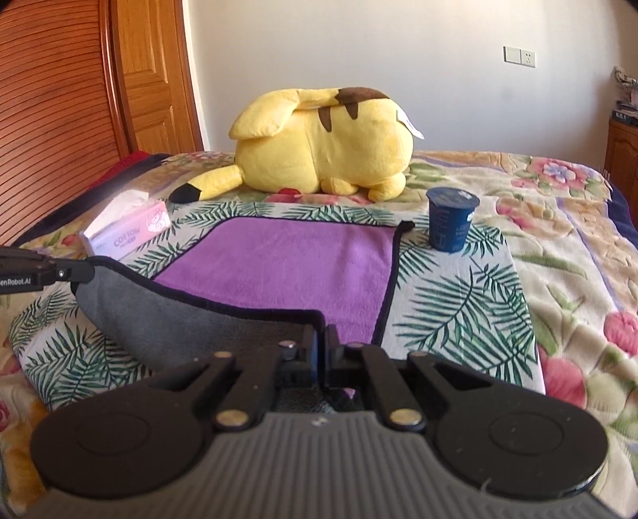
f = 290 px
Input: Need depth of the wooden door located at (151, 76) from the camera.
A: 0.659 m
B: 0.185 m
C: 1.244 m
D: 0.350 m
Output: C
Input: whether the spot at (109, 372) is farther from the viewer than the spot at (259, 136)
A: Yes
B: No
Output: B
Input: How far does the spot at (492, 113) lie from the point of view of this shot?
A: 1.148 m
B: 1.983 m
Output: A
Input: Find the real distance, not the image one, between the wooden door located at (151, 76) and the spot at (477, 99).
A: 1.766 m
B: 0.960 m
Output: A
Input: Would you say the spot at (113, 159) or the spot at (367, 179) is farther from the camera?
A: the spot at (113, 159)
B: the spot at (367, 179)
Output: A
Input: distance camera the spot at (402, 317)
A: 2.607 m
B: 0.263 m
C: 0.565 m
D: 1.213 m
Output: B
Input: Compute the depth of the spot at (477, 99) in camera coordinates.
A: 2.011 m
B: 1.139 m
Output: B
